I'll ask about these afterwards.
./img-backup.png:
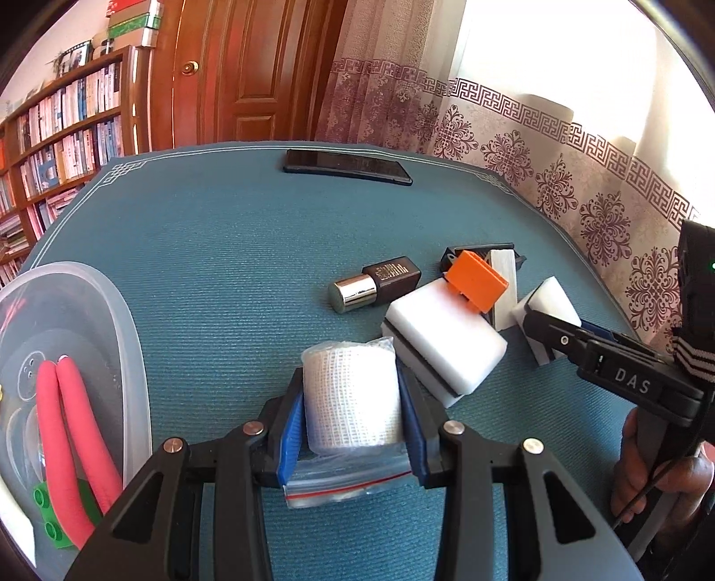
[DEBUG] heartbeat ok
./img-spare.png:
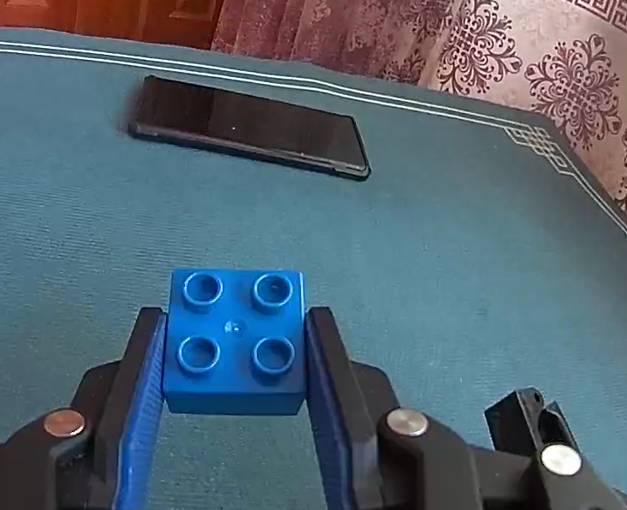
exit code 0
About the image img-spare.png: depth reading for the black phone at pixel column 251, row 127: 35cm
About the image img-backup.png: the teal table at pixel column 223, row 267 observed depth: 17cm
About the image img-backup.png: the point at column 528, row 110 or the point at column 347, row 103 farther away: the point at column 347, row 103
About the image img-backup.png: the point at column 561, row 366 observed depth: 16cm
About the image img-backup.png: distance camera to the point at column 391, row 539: 8cm
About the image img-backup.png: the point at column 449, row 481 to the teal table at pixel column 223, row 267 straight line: 17cm
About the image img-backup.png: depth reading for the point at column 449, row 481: 6cm
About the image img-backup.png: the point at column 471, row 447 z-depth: 6cm
